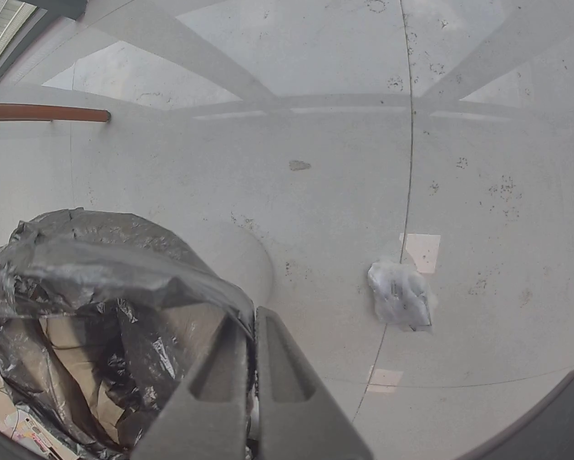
Input: Let me know the depth of the spot at (466, 268). Answer in inches. Leave out the unit.
Output: 12.7
Input: Is the spot at (308, 305) in front of the spot at (275, 104), as seen from the camera?
Output: no
Input: Is the spot at (407, 42) or the spot at (279, 305) the nearer one?
Output: spot at (407, 42)
Input: How much distance separates the camera from the spot at (315, 74) in inches? Leave out the unit.
Output: 11.6
Input: How far is the spot at (407, 42) located from the spot at (275, 104) in inches? Leave out the unit.
Output: 8.6
Input: How far away does the spot at (246, 173) sit from the point where this was shot in inches? Leave out the unit.
Output: 14.3
Input: Find the real distance, not the image one, between the spot at (315, 74) and the spot at (466, 268). Answer in inches. Leave out the unit.
Output: 14.6
